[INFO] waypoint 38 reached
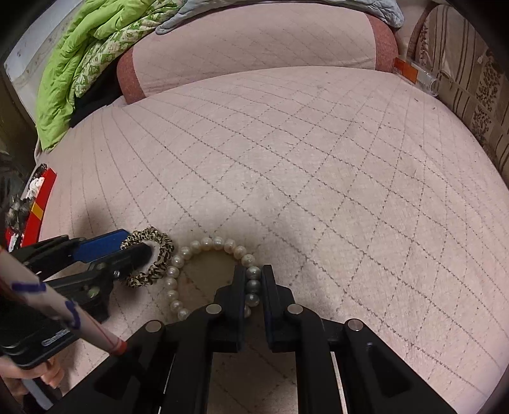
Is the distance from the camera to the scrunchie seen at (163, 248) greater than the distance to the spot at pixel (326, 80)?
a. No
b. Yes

a. No

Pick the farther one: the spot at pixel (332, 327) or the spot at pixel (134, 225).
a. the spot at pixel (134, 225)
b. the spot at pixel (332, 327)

a. the spot at pixel (134, 225)

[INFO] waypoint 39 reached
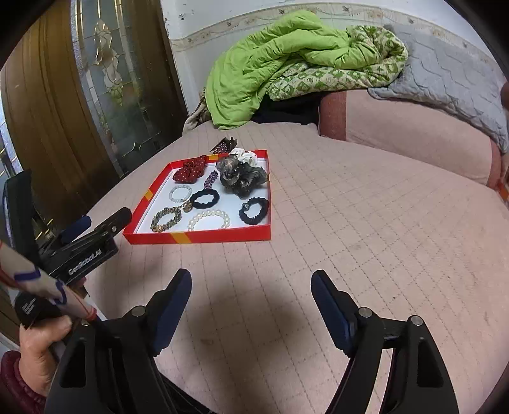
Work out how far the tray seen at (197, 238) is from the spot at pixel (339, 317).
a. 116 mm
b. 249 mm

b. 249 mm

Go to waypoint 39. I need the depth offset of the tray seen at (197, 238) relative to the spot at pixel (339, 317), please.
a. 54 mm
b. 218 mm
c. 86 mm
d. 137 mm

b. 218 mm

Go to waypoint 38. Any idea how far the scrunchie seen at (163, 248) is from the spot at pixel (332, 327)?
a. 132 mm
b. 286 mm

a. 132 mm

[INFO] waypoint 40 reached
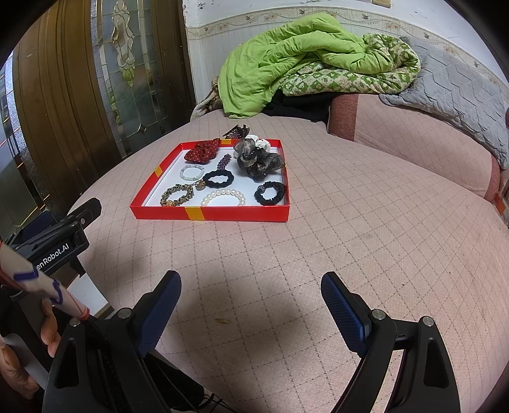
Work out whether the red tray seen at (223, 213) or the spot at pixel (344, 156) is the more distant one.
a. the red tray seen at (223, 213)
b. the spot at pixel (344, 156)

b. the spot at pixel (344, 156)

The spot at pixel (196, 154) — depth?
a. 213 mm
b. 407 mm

b. 407 mm

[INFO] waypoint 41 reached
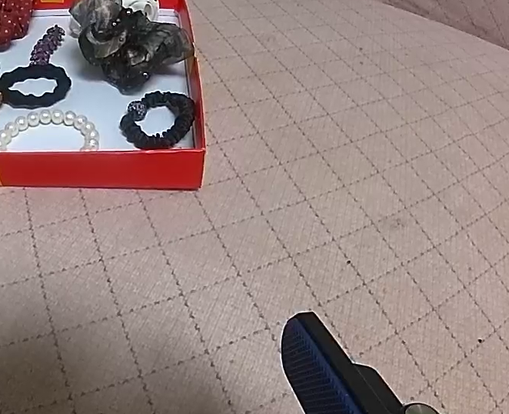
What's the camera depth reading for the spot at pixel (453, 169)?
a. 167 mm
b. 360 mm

b. 360 mm

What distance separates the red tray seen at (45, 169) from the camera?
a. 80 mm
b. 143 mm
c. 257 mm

c. 257 mm

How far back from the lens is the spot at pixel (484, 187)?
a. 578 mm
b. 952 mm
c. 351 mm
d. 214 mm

c. 351 mm

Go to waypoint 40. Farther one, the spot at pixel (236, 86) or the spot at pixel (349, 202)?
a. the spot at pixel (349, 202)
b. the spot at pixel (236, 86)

b. the spot at pixel (236, 86)

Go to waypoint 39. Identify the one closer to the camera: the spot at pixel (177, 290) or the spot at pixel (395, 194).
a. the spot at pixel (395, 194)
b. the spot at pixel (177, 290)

b. the spot at pixel (177, 290)

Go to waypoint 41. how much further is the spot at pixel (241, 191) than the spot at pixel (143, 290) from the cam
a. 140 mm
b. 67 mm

b. 67 mm

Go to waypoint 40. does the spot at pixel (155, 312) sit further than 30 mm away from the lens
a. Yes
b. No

a. Yes

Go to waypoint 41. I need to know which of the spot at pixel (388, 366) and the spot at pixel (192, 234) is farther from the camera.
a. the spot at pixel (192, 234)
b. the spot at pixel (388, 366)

a. the spot at pixel (192, 234)

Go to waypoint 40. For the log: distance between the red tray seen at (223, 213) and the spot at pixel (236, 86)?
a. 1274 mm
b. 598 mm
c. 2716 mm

b. 598 mm

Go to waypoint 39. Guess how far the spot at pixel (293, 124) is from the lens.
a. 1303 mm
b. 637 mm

b. 637 mm

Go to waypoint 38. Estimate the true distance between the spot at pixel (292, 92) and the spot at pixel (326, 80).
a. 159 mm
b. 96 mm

b. 96 mm

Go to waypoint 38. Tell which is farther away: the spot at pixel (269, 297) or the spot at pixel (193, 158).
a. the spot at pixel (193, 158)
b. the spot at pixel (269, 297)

a. the spot at pixel (193, 158)

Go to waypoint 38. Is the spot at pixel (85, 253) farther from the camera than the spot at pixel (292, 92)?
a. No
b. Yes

a. No

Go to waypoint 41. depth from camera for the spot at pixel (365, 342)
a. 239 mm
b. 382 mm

a. 239 mm

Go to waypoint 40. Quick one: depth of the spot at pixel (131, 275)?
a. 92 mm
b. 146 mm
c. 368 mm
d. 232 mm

d. 232 mm

